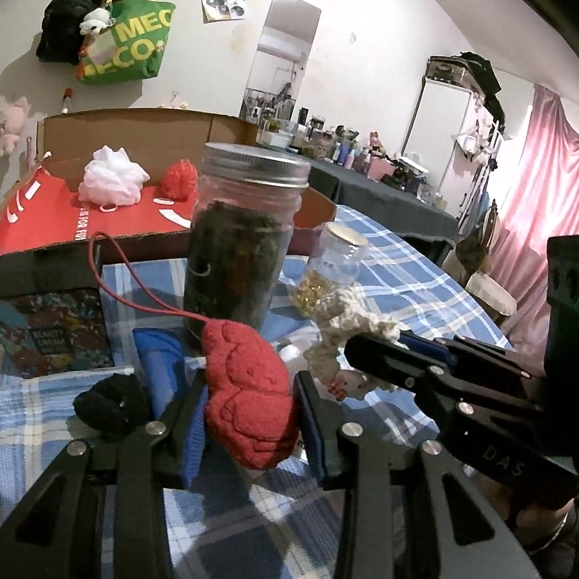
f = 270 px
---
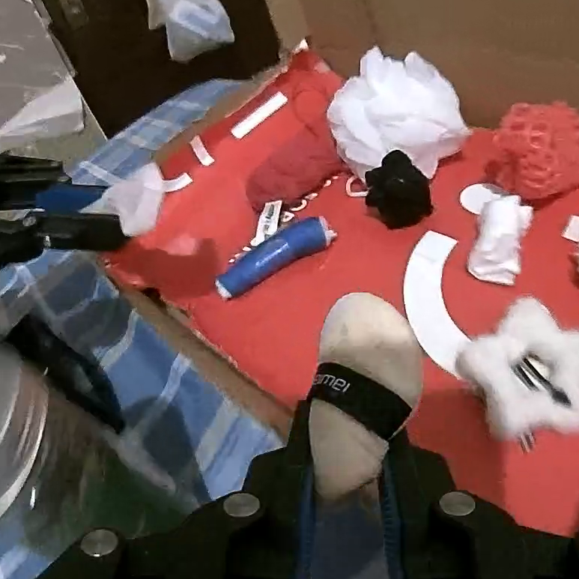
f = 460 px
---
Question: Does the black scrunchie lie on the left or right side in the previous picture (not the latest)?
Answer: left

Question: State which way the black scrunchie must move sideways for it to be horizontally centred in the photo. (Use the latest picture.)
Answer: left

